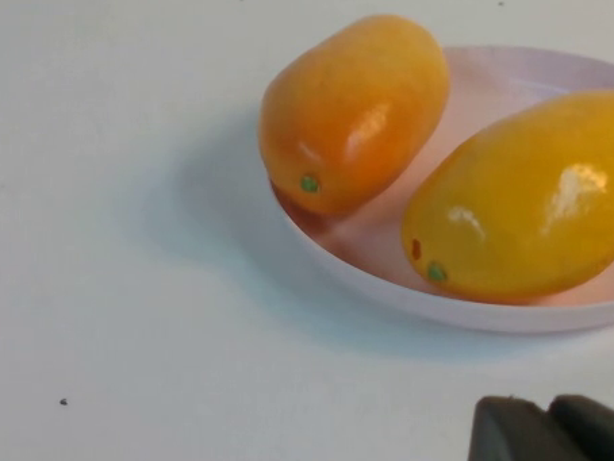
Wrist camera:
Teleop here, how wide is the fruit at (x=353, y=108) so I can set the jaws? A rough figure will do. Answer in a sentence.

The span of the fruit at (x=353, y=108) from edge to edge is 6 centimetres.

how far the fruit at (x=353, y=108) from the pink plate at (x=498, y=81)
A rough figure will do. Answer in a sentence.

The straight-line distance between the fruit at (x=353, y=108) and the pink plate at (x=498, y=81) is 13 centimetres.

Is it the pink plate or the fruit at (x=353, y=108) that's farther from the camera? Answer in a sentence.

Between the pink plate and the fruit at (x=353, y=108), the more distant from the lens is the pink plate.

